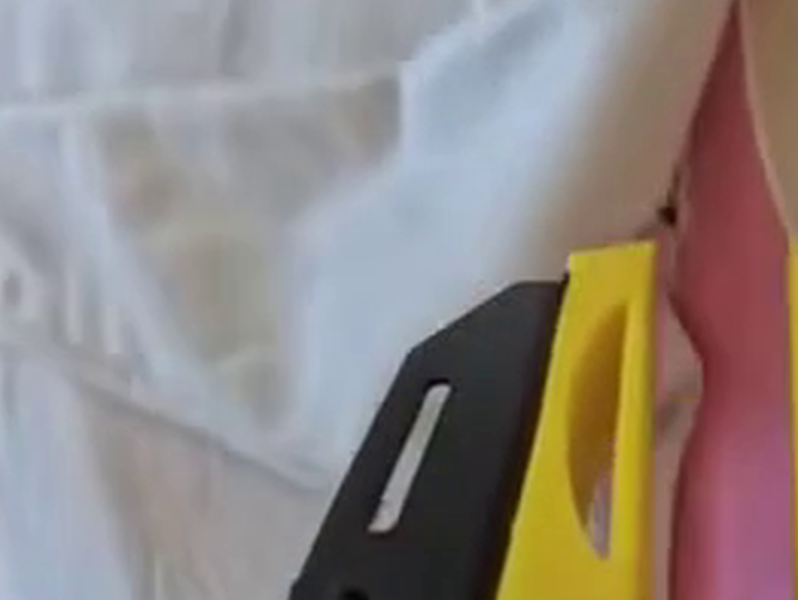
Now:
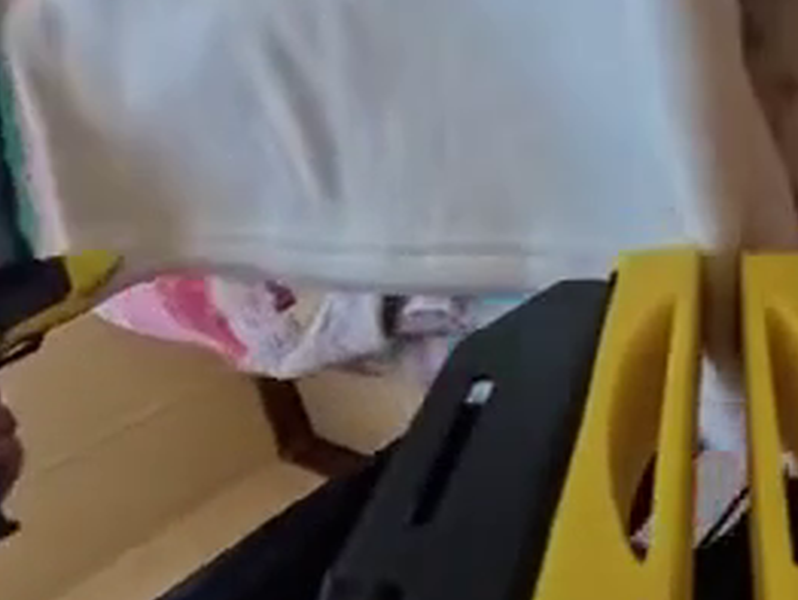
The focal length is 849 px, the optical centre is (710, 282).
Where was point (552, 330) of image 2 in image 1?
on the gripper
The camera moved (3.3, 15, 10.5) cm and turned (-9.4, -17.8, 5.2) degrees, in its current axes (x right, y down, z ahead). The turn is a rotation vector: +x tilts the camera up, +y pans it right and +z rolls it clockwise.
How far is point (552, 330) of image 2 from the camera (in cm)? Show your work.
Match in image 1: it moves with the camera, so can't triangulate
Estimated depth ≈ 10.1 cm
